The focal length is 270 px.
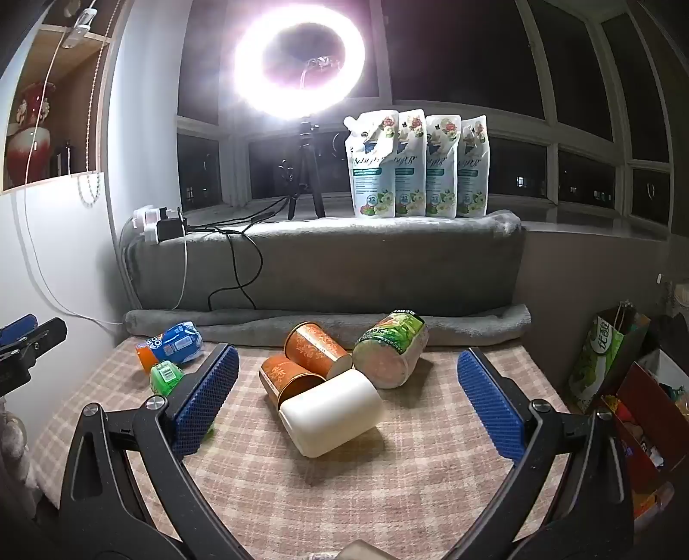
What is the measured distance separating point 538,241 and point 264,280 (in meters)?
0.50

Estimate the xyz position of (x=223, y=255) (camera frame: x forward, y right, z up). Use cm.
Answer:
(43.9, -22.0, 3.0)

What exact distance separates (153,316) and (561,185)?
1726 mm

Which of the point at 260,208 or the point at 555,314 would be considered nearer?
the point at 555,314

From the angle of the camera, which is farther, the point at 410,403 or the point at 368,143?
the point at 368,143

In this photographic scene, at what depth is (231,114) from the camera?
98.4 cm

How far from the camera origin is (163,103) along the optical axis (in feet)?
1.79

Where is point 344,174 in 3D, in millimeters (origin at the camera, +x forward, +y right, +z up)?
(1130, -8, 437)

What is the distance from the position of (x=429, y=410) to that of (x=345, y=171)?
41.18 inches

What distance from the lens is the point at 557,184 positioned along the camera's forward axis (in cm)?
98.6

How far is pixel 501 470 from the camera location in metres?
0.18

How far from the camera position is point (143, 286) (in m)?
0.48

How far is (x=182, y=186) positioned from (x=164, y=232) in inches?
19.00

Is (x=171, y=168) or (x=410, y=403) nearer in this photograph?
(x=410, y=403)

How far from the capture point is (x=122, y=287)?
19.26 inches

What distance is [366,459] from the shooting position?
23.1cm

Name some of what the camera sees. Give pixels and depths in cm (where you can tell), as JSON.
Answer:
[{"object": "checked tablecloth", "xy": [344, 486], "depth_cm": 19.8}, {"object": "white cup", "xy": [331, 413], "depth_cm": 23.0}, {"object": "grey blanket-covered ledge", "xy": [327, 262], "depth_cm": 43.1}, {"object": "ring light", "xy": [299, 60]}, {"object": "green label", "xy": [399, 331], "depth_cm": 32.7}]

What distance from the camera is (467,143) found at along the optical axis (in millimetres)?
468
